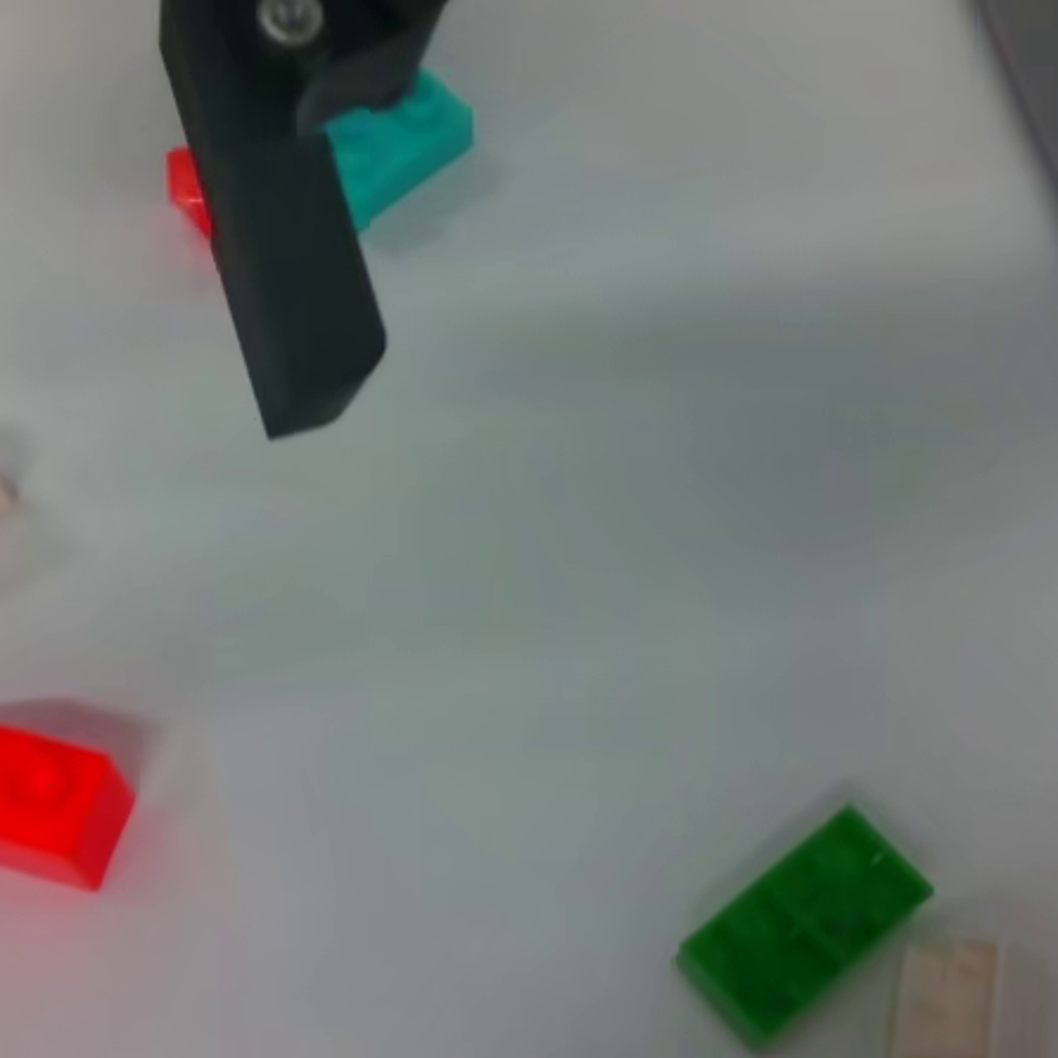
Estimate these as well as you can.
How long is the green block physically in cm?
~3.3 cm.
